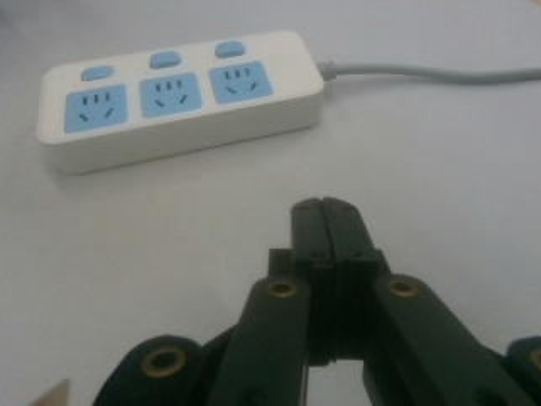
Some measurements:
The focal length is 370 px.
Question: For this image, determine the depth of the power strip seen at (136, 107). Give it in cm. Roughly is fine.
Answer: 21

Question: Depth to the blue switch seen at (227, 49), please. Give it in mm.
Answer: 237

